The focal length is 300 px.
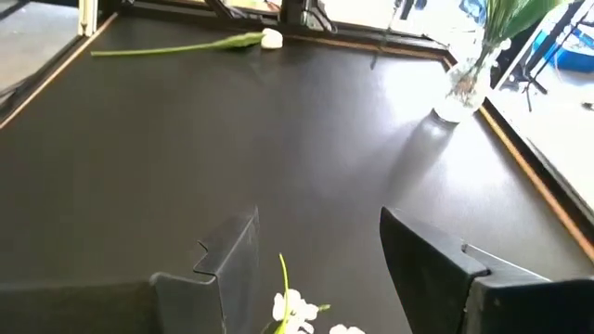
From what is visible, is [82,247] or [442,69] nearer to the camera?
[82,247]

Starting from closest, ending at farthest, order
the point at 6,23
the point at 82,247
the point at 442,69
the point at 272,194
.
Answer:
the point at 82,247
the point at 272,194
the point at 442,69
the point at 6,23

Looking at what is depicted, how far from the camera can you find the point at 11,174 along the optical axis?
310 millimetres

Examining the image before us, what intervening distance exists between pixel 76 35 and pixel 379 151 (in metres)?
0.545

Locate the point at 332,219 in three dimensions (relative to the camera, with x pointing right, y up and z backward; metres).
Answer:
(0.032, -0.057, -0.336)

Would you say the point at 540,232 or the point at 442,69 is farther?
the point at 442,69

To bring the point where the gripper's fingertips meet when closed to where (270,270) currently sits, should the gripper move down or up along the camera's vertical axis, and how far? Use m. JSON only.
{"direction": "down", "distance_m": 0.078}

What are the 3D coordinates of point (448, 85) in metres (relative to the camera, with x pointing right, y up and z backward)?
(0.238, 0.135, -0.497)

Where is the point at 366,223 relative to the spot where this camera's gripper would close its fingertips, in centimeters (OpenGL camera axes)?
(5.9, -4.4, -23.1)

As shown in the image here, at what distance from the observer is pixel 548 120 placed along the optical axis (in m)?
2.384

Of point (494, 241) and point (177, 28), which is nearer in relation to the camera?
point (494, 241)

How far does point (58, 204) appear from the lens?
295 millimetres

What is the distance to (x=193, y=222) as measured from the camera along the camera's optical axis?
306 mm

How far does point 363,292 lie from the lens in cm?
28.4

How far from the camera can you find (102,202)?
304 millimetres

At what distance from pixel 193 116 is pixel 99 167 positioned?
133 mm

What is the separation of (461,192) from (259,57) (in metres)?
0.408

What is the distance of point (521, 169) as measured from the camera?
45.9cm

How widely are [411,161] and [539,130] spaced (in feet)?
8.029

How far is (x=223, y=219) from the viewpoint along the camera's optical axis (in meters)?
0.313

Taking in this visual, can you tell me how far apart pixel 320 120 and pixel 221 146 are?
0.156 metres

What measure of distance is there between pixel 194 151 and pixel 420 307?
0.341 m

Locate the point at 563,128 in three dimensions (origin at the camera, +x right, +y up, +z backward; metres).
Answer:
(2.011, 0.302, -2.326)

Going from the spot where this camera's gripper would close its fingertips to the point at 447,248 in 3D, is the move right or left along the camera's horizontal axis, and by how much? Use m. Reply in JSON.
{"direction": "right", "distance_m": 0.025}

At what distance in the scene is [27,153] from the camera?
33.2 centimetres

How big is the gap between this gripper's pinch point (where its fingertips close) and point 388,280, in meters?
0.221

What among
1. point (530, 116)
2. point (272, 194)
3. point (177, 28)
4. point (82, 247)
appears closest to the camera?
point (82, 247)
